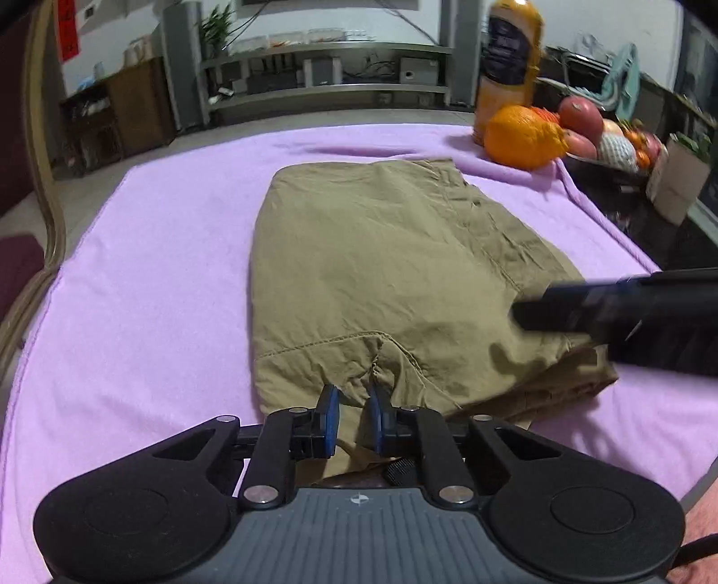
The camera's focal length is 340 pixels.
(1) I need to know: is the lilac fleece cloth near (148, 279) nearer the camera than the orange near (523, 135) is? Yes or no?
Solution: yes
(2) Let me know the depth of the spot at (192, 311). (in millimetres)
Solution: The depth is 218 millimetres.
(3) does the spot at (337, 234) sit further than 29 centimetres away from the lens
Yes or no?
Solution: no
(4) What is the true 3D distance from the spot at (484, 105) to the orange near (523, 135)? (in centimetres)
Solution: It's about 12 centimetres.
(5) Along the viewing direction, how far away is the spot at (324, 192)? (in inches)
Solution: About 10 inches from the camera.
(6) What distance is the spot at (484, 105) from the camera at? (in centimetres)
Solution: 41 centimetres from the camera.
